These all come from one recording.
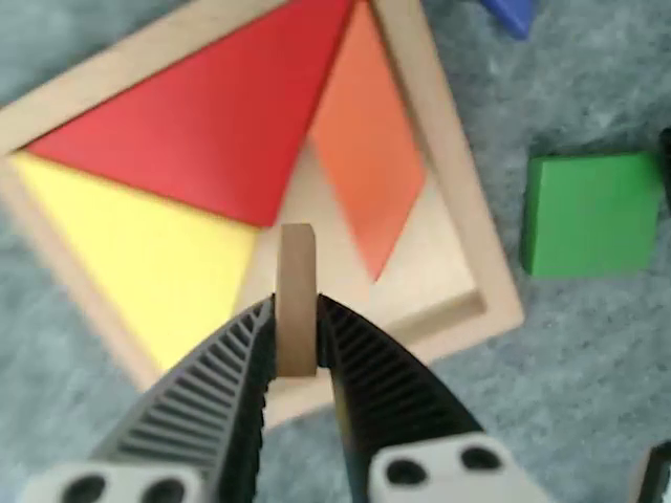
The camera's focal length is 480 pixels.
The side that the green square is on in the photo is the right.
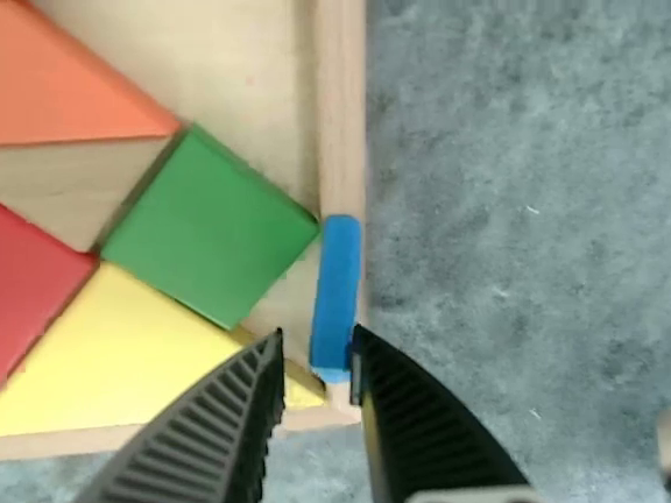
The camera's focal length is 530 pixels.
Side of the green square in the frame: left.
